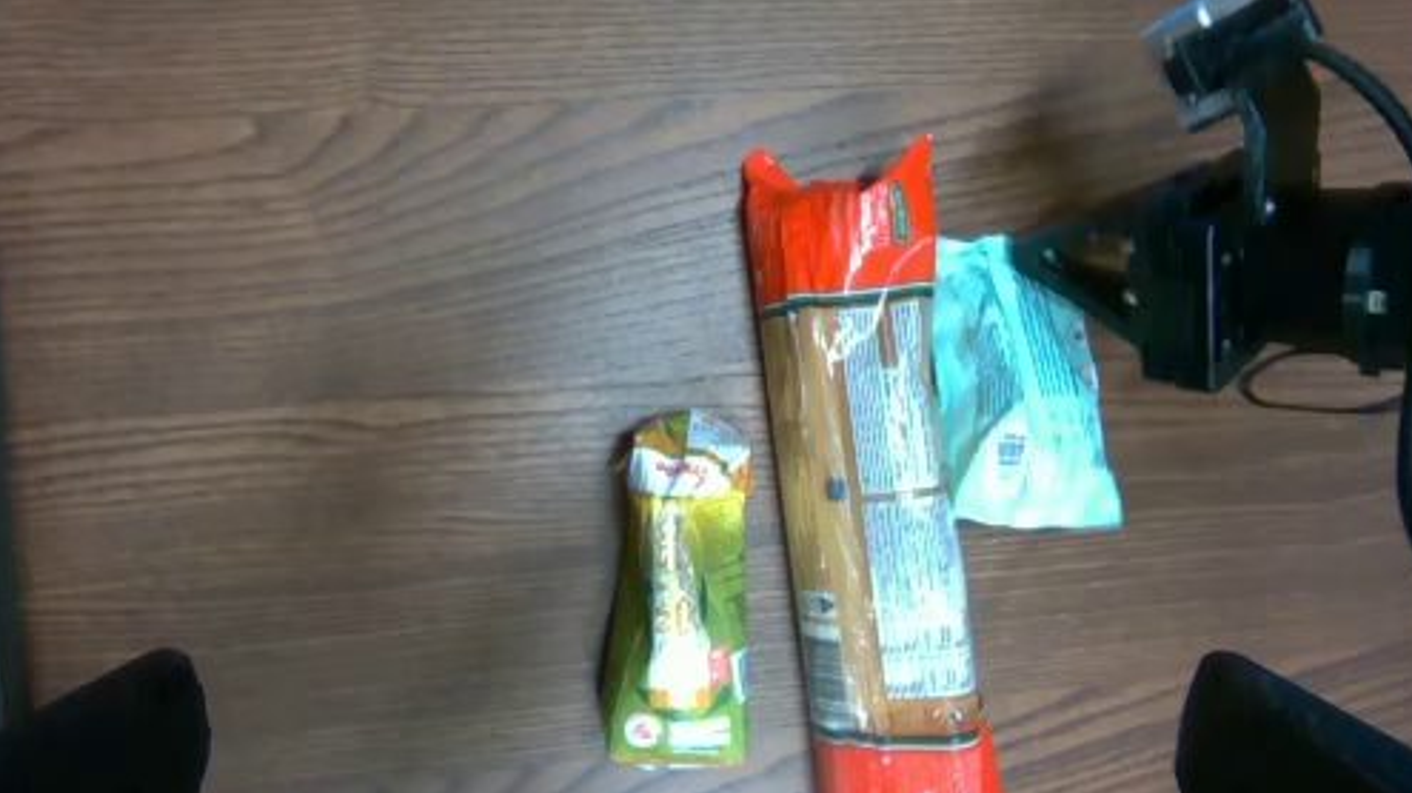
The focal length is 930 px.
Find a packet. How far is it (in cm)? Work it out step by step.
Location: (840, 235)
Edges: (784, 522), (949, 502)
Size in pixels = sqrt((949 - 784)**2 + (522 - 502)**2) = 166 px
Real size ~ 6.7 cm
Distance = focal length * real size / size in pixels = 930 * 6.7 / 166 = 37.5 cm
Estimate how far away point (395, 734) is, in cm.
38.8
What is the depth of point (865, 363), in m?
0.37
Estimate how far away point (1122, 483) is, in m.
0.44
